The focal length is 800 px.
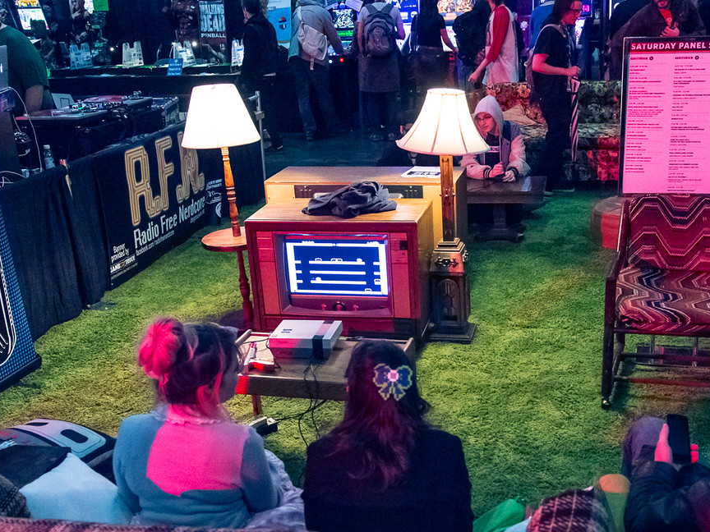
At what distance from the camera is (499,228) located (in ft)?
21.9

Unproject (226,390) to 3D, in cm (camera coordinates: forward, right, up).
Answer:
(266, -43, -41)

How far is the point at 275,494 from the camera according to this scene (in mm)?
2616

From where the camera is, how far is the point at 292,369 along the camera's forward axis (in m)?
3.75

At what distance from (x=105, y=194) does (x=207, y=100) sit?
1489mm

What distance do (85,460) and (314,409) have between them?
4.57 ft

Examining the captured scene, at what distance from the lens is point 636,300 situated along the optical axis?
3.90 meters

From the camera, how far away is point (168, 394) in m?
2.47

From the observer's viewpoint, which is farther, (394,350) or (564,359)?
(564,359)

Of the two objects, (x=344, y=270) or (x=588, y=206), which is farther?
(x=588, y=206)

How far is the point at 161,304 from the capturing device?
5.86 m

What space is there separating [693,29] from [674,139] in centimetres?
507

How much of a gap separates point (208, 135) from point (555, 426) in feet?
8.62

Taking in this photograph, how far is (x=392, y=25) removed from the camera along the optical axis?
33.4 feet

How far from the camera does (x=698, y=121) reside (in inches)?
159

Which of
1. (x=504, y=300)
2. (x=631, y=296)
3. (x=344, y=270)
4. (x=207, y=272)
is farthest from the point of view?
(x=207, y=272)

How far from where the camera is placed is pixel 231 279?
20.6 ft

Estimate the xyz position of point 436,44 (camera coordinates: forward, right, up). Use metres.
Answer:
(10.69, 1.09, 2.94)

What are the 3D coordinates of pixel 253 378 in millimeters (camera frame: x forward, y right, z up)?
(3724, -471, -523)

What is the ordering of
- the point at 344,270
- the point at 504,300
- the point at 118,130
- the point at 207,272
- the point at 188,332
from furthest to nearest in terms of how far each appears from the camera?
1. the point at 118,130
2. the point at 207,272
3. the point at 504,300
4. the point at 344,270
5. the point at 188,332

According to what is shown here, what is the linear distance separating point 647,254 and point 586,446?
4.01 ft

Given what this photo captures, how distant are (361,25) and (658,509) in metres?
9.02

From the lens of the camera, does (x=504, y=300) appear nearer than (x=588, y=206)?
Yes
